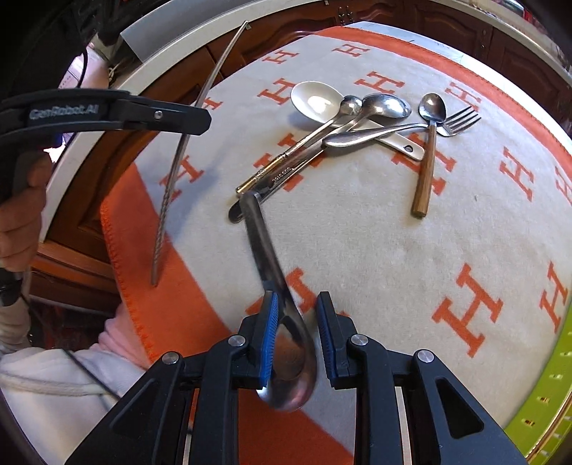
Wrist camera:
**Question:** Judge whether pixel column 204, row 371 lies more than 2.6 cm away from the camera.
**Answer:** Yes

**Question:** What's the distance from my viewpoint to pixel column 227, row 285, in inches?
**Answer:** Somewhere near 5.5 in.

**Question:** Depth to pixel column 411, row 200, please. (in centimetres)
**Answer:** The depth is 12.6 cm.

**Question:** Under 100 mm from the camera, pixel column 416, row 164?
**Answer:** No

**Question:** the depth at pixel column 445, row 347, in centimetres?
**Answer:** Approximately 9.5 cm.

